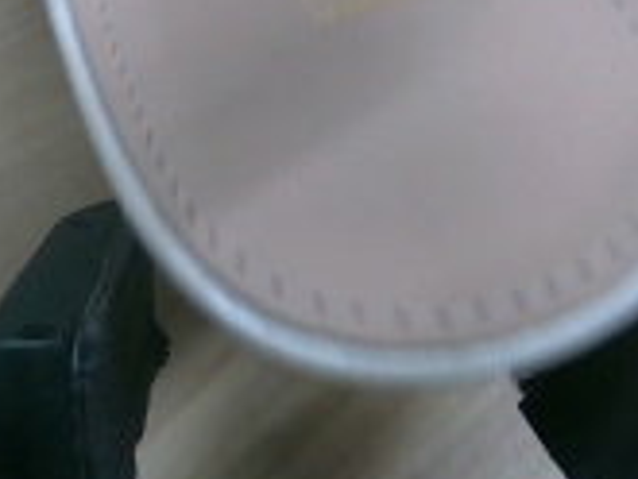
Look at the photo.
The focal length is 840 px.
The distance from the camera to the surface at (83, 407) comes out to three inches.
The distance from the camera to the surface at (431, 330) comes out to three inches.
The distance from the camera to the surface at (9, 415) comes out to three inches.
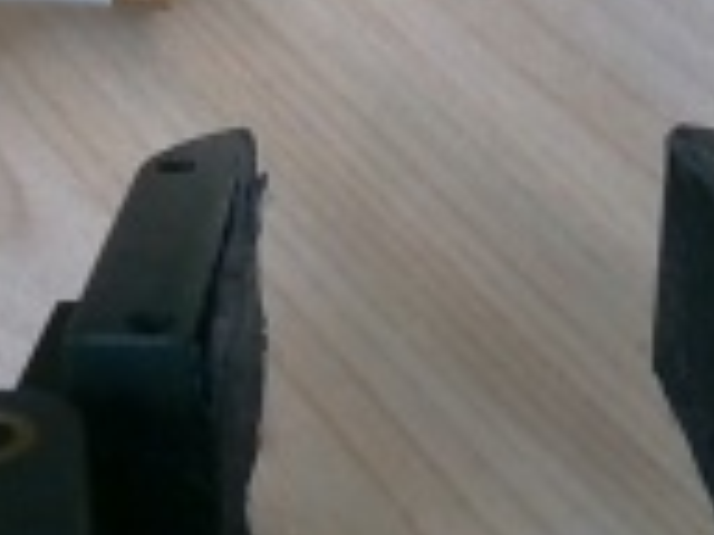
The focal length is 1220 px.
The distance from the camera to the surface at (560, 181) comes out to six inches.
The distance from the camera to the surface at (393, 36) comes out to six inches.
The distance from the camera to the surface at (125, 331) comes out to three inches.
